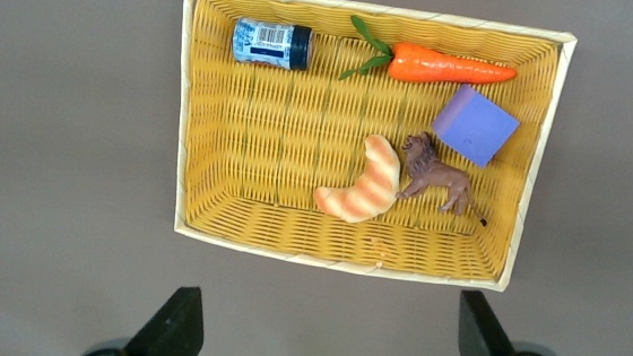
Judging by the image, how wide do you think the yellow basket is (cm)? A rough figure will do. Answer in JSON.

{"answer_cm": 38}

From this vantage point, how far off is the yellow basket (cm)? A rough figure will do. Answer in JSON.

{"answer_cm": 54}

